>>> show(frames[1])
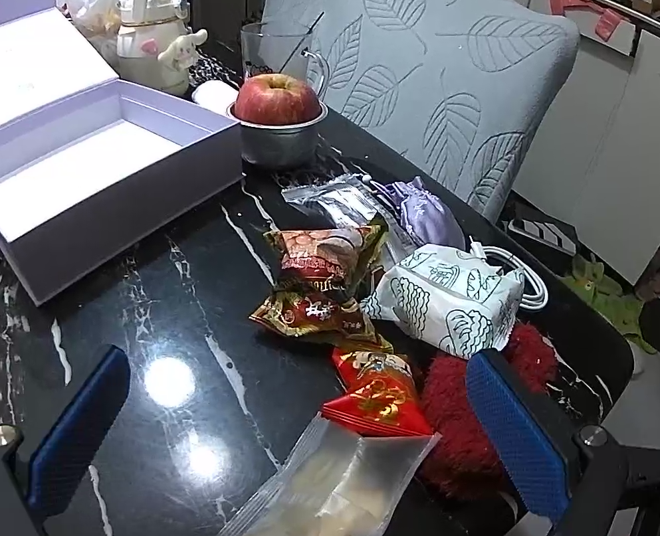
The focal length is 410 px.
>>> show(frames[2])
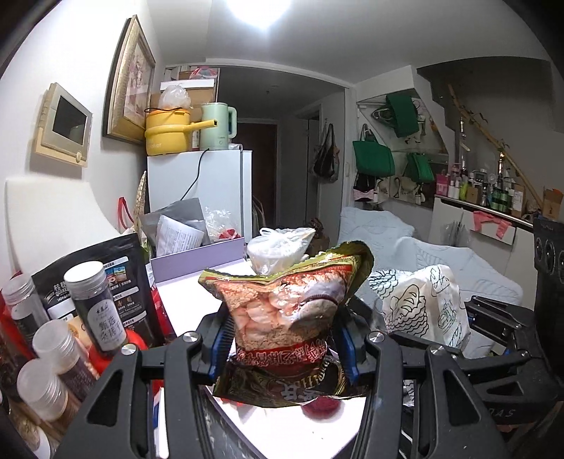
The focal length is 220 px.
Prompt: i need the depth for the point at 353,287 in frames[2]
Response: Along the camera's viewing axis, the point at 353,287 in frames[2] is 95 millimeters out.

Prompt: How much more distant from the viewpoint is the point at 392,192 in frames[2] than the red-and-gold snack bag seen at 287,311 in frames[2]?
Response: Subtracting the depth of the red-and-gold snack bag seen at 287,311 in frames[2] from that of the point at 392,192 in frames[2] gives 2129 millimeters.

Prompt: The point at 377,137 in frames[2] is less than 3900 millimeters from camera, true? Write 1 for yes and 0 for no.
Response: 1

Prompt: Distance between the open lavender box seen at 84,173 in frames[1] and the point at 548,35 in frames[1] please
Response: From the open lavender box seen at 84,173 in frames[1] to the point at 548,35 in frames[1] it is 544 millimeters.

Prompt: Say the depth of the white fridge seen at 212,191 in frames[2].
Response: The estimated depth of the white fridge seen at 212,191 in frames[2] from the camera is 974 millimeters.

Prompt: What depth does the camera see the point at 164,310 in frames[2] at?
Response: The depth of the point at 164,310 in frames[2] is 364 millimeters.

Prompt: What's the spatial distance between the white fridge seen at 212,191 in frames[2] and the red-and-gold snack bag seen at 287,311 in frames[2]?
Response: A string stretched from the white fridge seen at 212,191 in frames[2] to the red-and-gold snack bag seen at 287,311 in frames[2] would measure 990 millimeters.

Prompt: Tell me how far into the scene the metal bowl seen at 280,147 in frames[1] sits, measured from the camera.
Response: Seen from the camera, the metal bowl seen at 280,147 in frames[1] lies at a depth of 357 millimeters.

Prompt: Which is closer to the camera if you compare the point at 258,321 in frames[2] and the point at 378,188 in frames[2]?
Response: For the point at 258,321 in frames[2] versus the point at 378,188 in frames[2], closer to the camera is the point at 258,321 in frames[2].

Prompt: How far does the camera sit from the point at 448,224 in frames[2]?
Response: The point at 448,224 in frames[2] lies at roughly 1330 millimeters from the camera.

